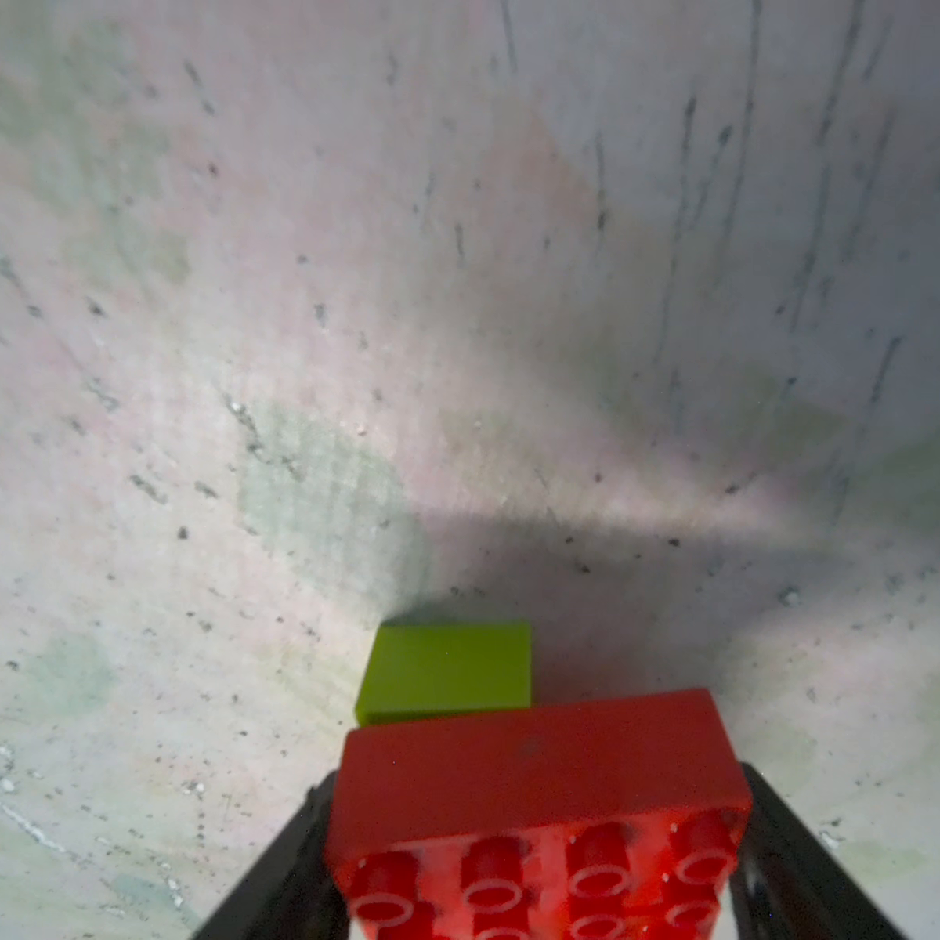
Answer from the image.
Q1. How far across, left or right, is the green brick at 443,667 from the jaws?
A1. Left by 1.6 centimetres

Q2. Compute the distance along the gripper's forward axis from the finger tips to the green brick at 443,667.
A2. 1.2 centimetres

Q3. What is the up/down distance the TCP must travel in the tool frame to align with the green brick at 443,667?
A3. Up by 1.5 centimetres

